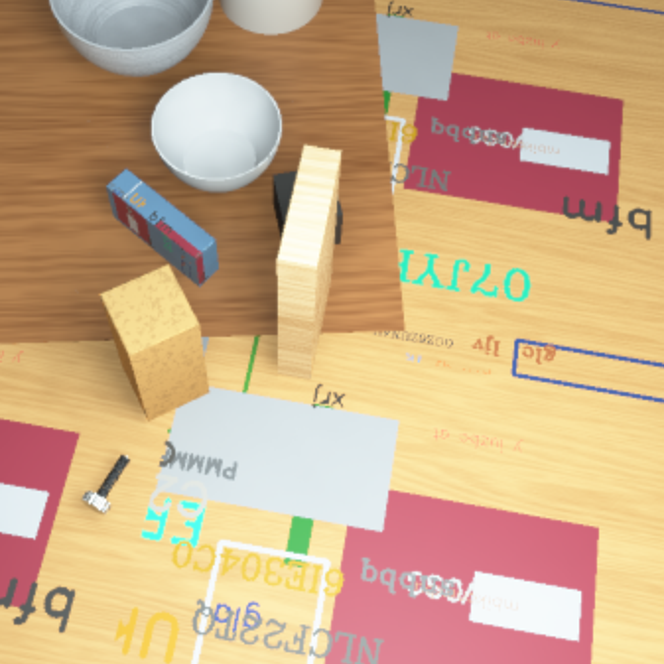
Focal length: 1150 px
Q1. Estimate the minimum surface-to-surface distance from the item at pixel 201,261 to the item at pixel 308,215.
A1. about 5.9cm

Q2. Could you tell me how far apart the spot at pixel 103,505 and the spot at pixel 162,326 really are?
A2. about 13.5cm

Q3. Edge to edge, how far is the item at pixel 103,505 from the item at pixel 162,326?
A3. about 3.0cm

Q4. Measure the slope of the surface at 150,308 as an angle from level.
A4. about 0°

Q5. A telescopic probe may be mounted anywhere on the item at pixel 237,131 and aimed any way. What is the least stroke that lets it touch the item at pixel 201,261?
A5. about 2.1cm

